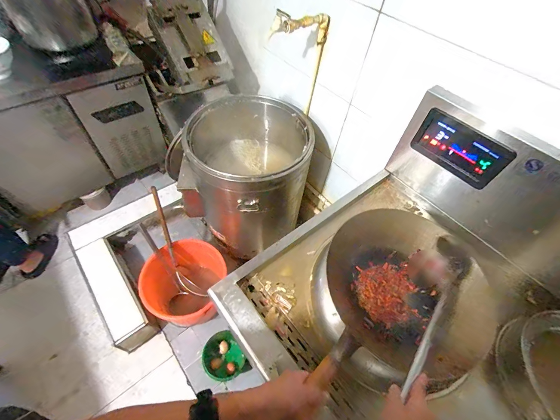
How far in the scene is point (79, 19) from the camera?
1.540m

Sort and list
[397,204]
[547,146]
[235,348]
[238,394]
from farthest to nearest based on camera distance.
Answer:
[235,348] > [397,204] > [547,146] > [238,394]

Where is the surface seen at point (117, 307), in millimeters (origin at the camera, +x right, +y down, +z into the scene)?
(-986, 594, 1592)

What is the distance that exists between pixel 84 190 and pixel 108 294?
723mm

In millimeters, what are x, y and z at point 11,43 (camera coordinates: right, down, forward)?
(-1208, -749, 1178)

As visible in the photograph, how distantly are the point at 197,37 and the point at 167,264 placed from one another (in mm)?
1099

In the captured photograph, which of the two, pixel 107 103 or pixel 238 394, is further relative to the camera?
pixel 107 103

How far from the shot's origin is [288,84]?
1.570 metres

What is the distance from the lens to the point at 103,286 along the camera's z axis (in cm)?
157.0

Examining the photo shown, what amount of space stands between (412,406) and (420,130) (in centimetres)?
73.6

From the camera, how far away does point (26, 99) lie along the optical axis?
1166 mm

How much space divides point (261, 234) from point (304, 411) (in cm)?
110.6

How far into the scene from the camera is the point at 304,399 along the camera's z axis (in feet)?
1.332

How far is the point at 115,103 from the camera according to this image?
1424 mm

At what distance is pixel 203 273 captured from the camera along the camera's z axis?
1.376 m

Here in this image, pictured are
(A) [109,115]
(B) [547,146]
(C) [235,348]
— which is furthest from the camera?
(A) [109,115]

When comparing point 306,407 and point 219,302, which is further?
point 219,302

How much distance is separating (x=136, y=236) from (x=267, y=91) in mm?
1181

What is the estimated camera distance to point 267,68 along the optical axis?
1.499 meters

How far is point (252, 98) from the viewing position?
4.177 ft

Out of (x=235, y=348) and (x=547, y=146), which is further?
(x=235, y=348)

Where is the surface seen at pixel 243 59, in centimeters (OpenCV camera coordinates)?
(-22.1, -90.7, 157.7)

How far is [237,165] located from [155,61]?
0.760 m
